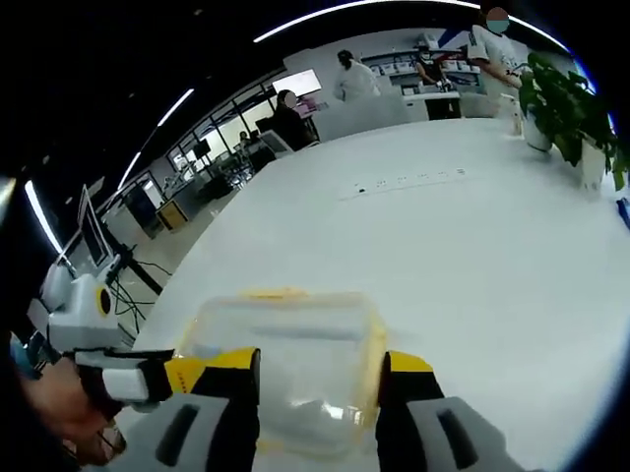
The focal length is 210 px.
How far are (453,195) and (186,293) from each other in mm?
534

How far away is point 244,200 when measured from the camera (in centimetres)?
65.8

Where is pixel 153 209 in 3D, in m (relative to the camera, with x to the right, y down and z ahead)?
(-4.687, -1.215, 4.519)

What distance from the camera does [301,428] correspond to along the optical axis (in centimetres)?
12.0

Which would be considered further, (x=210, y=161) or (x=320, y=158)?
(x=210, y=161)

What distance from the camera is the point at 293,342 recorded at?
0.187 metres

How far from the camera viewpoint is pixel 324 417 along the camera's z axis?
122 millimetres

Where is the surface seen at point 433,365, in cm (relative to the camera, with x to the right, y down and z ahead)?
(9.7, 9.3, 13.2)

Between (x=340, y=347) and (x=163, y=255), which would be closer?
(x=340, y=347)

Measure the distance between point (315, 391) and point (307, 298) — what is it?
4.52 inches

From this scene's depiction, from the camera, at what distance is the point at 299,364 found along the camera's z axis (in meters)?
0.167

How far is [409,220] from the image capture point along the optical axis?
27.0 centimetres

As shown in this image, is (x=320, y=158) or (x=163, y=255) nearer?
(x=320, y=158)

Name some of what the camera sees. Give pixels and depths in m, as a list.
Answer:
- yellow side latch (376, 344): 0.165 m

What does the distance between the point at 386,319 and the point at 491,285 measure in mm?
119

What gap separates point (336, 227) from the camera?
1.067 ft

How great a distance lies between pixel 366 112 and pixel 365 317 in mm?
922

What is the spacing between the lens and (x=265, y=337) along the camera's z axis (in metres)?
0.207
